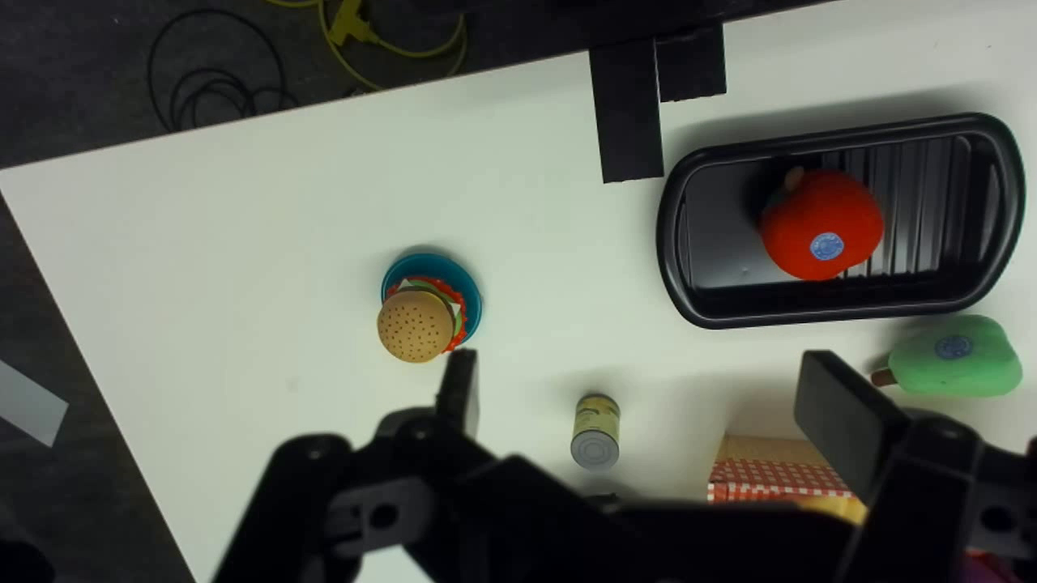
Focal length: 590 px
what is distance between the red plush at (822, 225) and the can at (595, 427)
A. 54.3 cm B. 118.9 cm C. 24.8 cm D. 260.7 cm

C

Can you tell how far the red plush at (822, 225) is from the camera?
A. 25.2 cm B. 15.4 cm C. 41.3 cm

C

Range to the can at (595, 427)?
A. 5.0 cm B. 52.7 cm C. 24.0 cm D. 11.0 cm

B

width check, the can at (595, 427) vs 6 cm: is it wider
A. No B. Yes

A

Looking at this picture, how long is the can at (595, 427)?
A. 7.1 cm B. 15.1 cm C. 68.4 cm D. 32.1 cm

A

